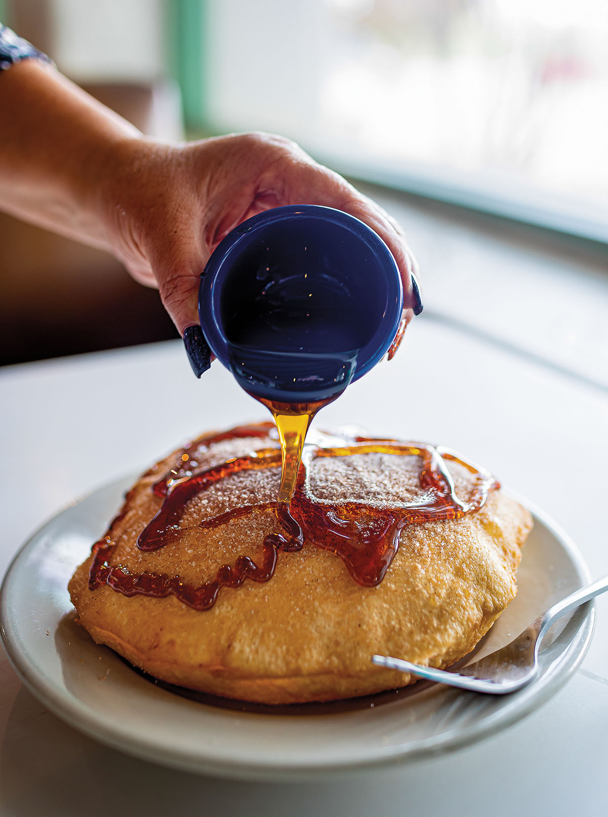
1. Work out how far the fried pastry near column 314, row 596 is from the camera's viewpoint.
0.398 m
2. which is deeper the spot at pixel column 473, row 517 or the spot at pixel column 391, row 694
the spot at pixel column 473, row 517
3. Estimate the distance from the camera to the spot at pixel column 131, row 558.
0.431 m
4. the depth at the spot at pixel column 241, row 658?
0.383 m
5. What distance separates the fried pastry near column 314, row 596 from the spot at pixel column 131, row 558?
0.079 m
6. distance from the spot at pixel column 391, row 694 to the spot at pixel column 241, row 658?
0.053 m
